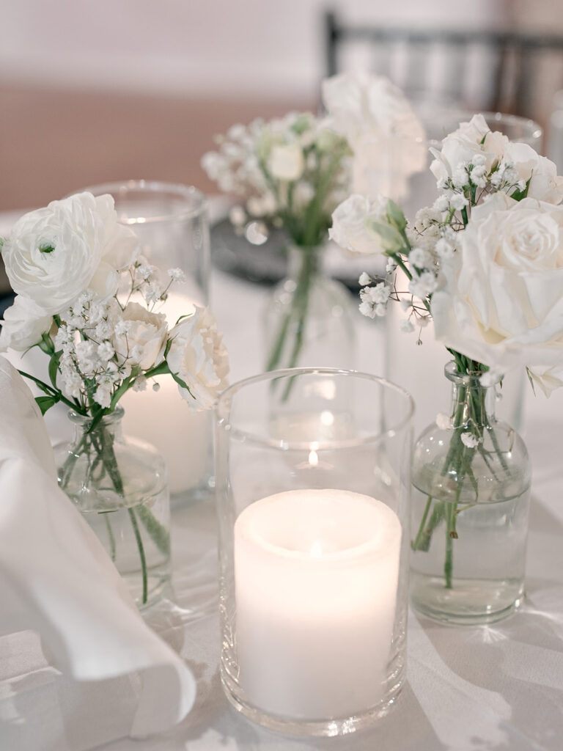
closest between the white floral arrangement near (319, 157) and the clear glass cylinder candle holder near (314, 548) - the clear glass cylinder candle holder
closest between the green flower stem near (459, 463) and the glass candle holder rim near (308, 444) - the glass candle holder rim
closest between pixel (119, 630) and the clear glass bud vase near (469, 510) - pixel (119, 630)
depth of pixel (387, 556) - 58.4 cm
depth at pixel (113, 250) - 62.7 cm
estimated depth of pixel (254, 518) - 60.0 cm
